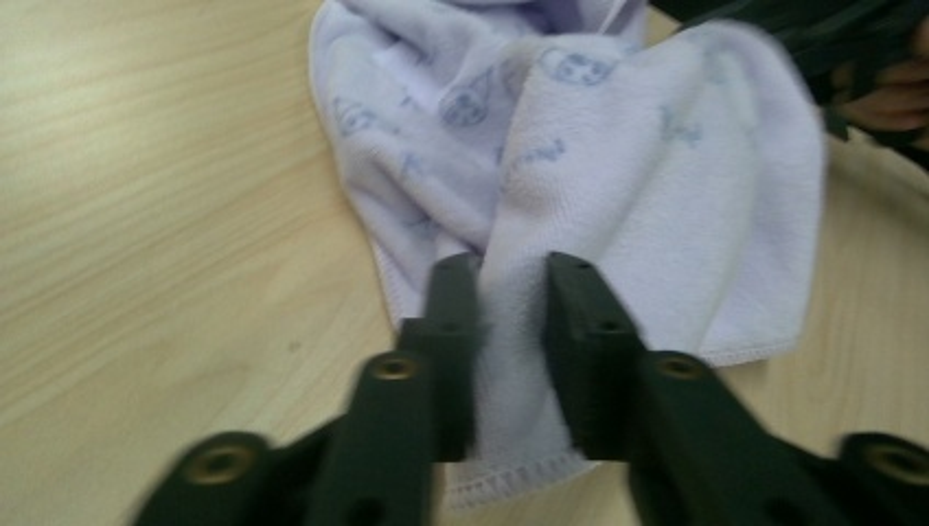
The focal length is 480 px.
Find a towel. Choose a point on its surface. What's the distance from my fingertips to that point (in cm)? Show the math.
Where the fingertips would meet: at (505, 294), depth ≈ 11.4 cm
Towel: at (537, 136), depth ≈ 12.7 cm
Ahead = object depth − fingertip depth = 12.7 − 11.4 = 1.3 cm
Right of the fingertips ≈ 1.0 cm
Down from the fingertips ≈ -4.1 cm
Straight-line distance = √(ahead² + right² + down²) = √(1.3² + 1.0² + (-4.1)²) = 4.4 cm
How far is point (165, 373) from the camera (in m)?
0.132
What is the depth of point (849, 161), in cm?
33.4
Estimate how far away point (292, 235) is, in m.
0.170
